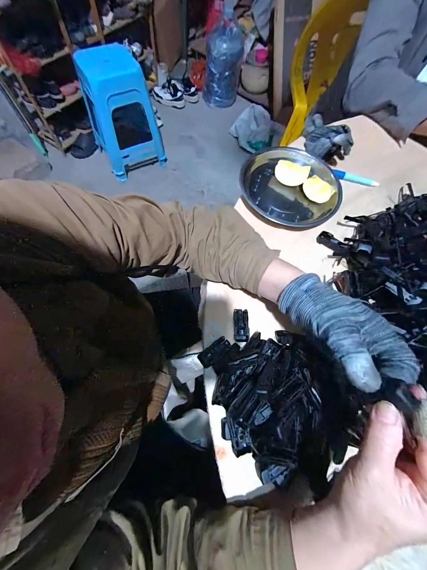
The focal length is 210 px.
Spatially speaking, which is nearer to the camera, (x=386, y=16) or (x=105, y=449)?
(x=105, y=449)

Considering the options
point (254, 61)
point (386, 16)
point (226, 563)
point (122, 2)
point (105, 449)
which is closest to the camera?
point (226, 563)

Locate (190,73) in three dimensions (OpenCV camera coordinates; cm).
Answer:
(-21.3, -194.0, 191.6)

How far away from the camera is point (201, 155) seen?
1.688m

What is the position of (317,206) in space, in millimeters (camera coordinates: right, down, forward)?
(197, -152, 413)

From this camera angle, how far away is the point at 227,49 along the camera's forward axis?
5.258ft

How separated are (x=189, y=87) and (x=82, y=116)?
103.8cm

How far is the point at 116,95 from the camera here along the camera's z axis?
43.20 inches

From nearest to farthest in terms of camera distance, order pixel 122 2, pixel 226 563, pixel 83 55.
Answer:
pixel 226 563, pixel 83 55, pixel 122 2

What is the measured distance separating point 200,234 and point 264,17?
8.185ft

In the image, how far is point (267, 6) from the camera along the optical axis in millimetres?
1615

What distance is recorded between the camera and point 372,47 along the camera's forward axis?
0.514 metres

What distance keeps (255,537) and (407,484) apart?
0.463ft

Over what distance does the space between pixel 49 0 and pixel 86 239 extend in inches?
67.30

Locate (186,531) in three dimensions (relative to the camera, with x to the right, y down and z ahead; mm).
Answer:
(-30, 264, 235)

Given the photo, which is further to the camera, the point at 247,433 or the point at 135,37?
the point at 135,37

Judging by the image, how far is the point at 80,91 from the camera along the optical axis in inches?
52.49

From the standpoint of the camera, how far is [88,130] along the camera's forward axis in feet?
4.966

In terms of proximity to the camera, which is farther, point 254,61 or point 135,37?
point 254,61

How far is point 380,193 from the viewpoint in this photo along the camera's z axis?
441 mm

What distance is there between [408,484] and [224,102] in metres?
2.511

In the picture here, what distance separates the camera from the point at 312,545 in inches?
6.89

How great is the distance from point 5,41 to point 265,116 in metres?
1.579
